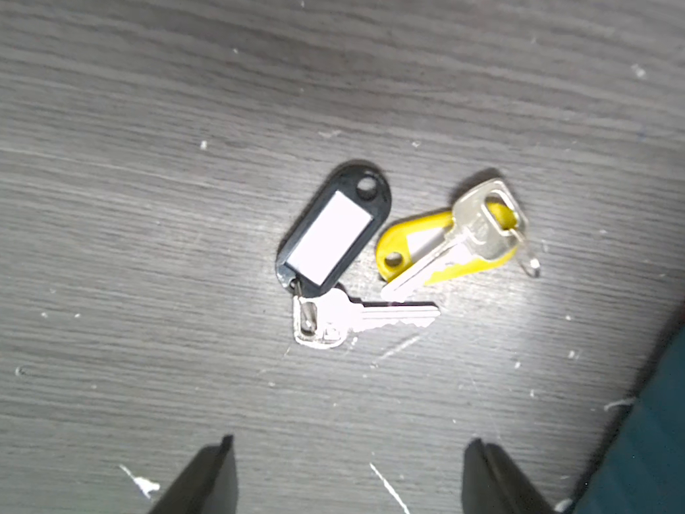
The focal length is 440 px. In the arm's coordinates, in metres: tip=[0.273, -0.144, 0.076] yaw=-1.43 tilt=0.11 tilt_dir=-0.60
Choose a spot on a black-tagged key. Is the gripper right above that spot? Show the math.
Black-tagged key: pixel (335, 238)
Going straight down, the gripper lands at: (324, 303)
Offset right in the picture ≈ 0.004 m
Offset up in the picture ≈ 0.024 m
Picture right, in the arm's axes = (cos(yaw), sin(yaw)) = (cos(-1.43), sin(-1.43)) = (0.140, -0.990)
Picture up, in the arm's axes = (-sin(yaw), cos(yaw)) = (0.990, 0.140)
Move = offset right × picture right + offset up × picture up = 0.004 × (0.140, -0.990) + 0.024 × (0.990, 0.140) = (0.024, -0.001) m
Goal = tip + move = (0.273, -0.144) + (0.024, -0.001) = (0.297, -0.145) m
Distance to move = √(0.024² + (-0.001)²) = 0.024 m
Lined up (within 0.02 m)? 0.024 ≥ 0.02, so no
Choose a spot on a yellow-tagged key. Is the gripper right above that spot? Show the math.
Yellow-tagged key: pixel (444, 246)
Going straight down, the gripper lands at: (324, 303)
Offset right in the picture ≈ 0.040 m
Offset up in the picture ≈ 0.021 m
Picture right, in the arm's axes = (cos(yaw), sin(yaw)) = (cos(-1.43), sin(-1.43)) = (0.140, -0.990)
Picture up, in the arm's axes = (-sin(yaw), cos(yaw)) = (0.990, 0.140)
Move = offset right × picture right + offset up × picture up = 0.040 × (0.140, -0.990) + 0.021 × (0.990, 0.140) = (0.026, -0.037) m
Goal = tip + move = (0.273, -0.144) + (0.026, -0.037) = (0.299, -0.181) m
Distance to move = √(0.026² + (-0.037)²) = 0.045 m
Lined up (within 0.02 m)? 0.045 ≥ 0.02, so no
